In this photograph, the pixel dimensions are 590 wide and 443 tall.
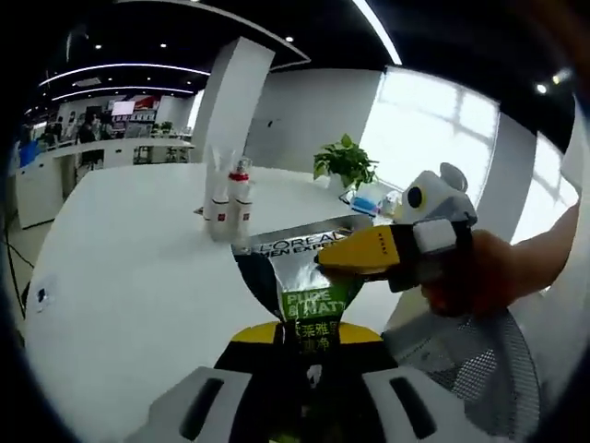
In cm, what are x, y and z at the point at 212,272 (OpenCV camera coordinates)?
(-14.3, 6.1, 27.7)

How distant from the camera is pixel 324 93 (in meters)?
2.485

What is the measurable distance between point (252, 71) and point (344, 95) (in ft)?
4.729

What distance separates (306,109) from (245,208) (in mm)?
3057

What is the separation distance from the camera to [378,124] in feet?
7.232

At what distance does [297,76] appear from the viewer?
265.4cm

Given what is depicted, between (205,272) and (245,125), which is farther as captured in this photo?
(245,125)

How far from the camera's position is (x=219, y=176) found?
329mm

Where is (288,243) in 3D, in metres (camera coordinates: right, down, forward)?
(-0.011, 0.007, 0.132)

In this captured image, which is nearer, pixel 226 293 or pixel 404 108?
pixel 226 293

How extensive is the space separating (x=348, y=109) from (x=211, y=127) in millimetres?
1974

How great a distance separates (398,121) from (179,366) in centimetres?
284.9

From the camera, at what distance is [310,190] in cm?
104.8

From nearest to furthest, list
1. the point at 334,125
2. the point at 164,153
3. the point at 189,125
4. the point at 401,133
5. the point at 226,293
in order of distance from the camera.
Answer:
the point at 226,293
the point at 401,133
the point at 334,125
the point at 164,153
the point at 189,125

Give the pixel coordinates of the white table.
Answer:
(129,268)

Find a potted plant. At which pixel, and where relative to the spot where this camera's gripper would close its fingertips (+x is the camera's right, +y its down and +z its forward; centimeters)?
(344, 164), offset (24.1, -45.3, 95.6)

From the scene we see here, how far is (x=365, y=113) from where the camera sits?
7.364 ft

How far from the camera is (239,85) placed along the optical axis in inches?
82.37

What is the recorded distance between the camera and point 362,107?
224.4cm
